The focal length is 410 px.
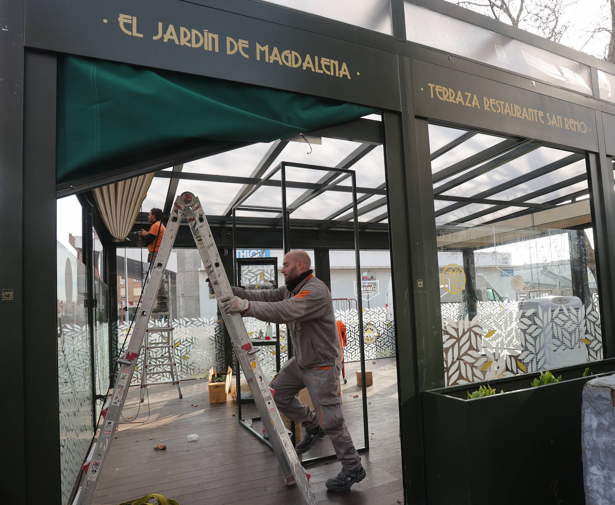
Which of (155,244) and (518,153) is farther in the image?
(518,153)

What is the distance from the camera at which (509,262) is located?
11.9ft

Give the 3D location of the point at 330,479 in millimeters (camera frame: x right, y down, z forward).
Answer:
(171, 1721, 3141)

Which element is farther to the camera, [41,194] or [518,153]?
[518,153]

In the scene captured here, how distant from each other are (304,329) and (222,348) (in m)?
4.83

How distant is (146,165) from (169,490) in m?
2.47

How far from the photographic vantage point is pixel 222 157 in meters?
4.12

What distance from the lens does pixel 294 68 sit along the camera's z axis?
2648 millimetres

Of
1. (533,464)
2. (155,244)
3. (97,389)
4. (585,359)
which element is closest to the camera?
(533,464)

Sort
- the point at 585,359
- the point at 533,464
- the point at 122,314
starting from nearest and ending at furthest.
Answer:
the point at 533,464, the point at 585,359, the point at 122,314

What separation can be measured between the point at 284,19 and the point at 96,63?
3.89 ft

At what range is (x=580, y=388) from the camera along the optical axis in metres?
2.86

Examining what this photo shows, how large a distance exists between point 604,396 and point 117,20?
3.23 m

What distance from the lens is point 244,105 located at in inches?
99.0

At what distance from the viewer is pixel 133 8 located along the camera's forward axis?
86.6 inches

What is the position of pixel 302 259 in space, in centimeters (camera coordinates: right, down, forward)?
(-4, 6, 343)

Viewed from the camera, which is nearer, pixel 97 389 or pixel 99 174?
pixel 99 174

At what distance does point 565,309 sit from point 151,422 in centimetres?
477

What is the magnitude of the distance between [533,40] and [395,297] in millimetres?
2757

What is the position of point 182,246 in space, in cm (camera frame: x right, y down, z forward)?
(-226, -11, 750)

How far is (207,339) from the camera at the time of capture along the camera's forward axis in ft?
25.1

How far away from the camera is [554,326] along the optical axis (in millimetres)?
3820

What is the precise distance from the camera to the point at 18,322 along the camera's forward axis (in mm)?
1868
